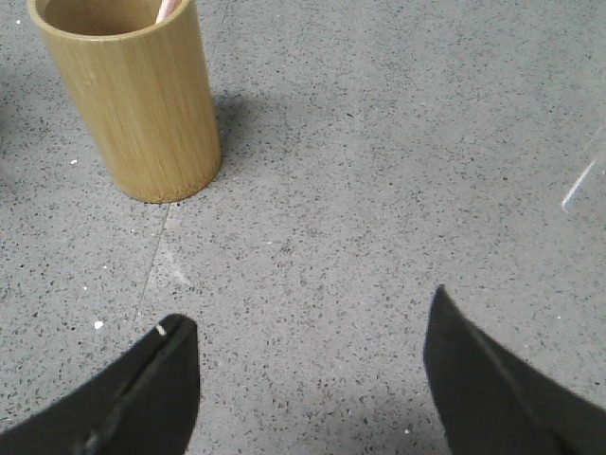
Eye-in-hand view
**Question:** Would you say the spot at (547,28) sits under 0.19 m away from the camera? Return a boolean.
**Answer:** false

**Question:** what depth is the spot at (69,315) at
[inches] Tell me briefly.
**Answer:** The range from the camera to the spot at (69,315) is 11 in.

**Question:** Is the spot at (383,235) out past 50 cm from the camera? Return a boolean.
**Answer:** false

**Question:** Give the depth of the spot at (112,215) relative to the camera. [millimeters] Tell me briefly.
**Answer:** From the lens, the spot at (112,215) is about 319 mm away.

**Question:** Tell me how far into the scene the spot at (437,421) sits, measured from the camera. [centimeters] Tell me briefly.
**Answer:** Along the camera's viewing axis, the spot at (437,421) is 25 cm out.

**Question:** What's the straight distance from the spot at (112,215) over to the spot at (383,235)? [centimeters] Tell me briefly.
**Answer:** Taking depth into account, the spot at (112,215) and the spot at (383,235) are 18 cm apart.

